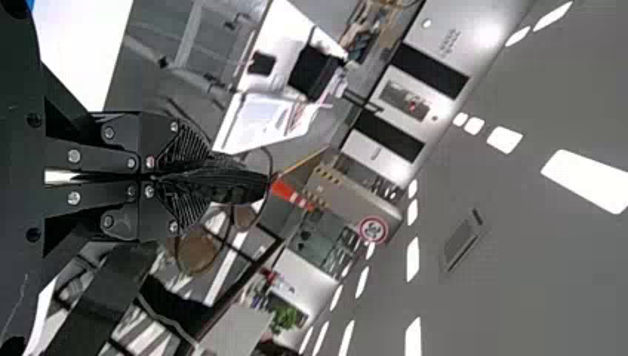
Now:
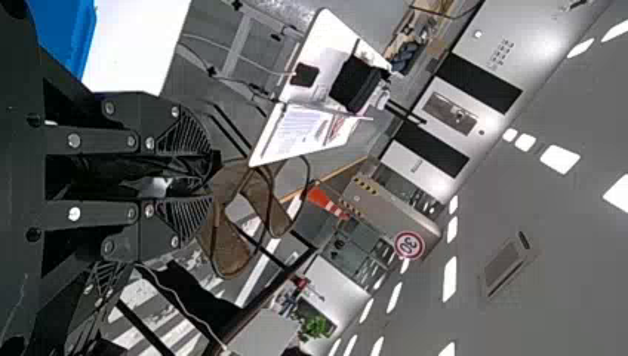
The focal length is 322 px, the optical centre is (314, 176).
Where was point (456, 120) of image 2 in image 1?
[411, 108]
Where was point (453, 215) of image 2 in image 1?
[413, 199]
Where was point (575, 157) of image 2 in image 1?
[518, 137]
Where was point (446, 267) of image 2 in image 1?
[409, 248]
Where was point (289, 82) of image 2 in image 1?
[247, 71]
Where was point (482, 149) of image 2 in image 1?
[435, 134]
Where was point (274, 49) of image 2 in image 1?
[229, 38]
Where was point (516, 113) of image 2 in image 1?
[465, 99]
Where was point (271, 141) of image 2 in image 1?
[232, 132]
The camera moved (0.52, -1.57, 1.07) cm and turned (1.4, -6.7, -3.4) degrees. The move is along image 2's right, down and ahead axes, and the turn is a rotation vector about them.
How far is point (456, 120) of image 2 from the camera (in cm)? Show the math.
In image 1: (411, 108)
Lens distortion: small
Corrected for the turn = (411, 108) rotated by (-1.4, 6.7, 3.4) degrees = (457, 121)
Parallax in x = 457 - 456 = 1 px, too small to triangulate
Depth by eye ≈ 823.2 cm
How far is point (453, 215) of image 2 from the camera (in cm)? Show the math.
In image 1: (413, 199)
Lens distortion: small
Corrected for the turn = (413, 199) rotated by (-1.4, 6.7, 3.4) degrees = (454, 215)
Parallax in x = 454 - 453 = 1 px, too small to triangulate
Depth by eye ≈ 750.6 cm
